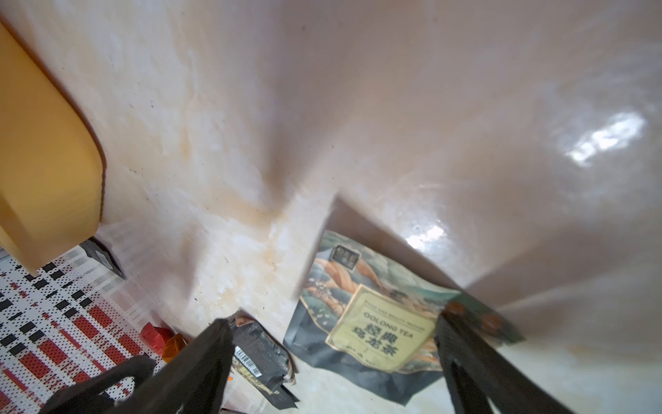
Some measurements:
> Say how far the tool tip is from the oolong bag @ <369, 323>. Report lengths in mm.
24mm.
